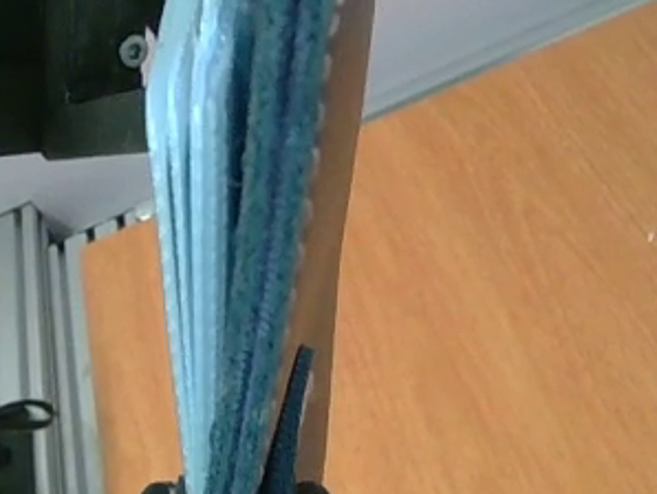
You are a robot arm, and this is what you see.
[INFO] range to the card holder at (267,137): 6 centimetres
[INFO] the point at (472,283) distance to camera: 59 centimetres
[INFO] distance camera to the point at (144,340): 64 centimetres
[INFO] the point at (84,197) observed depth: 78 centimetres
